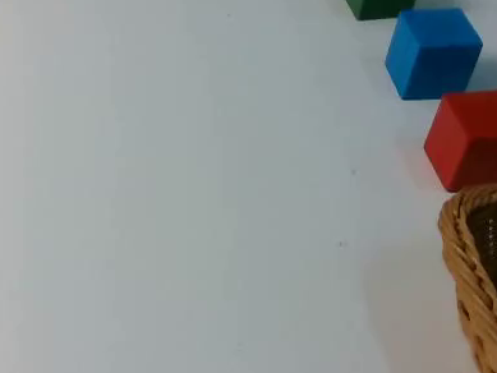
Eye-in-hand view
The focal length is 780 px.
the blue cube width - 0.070m
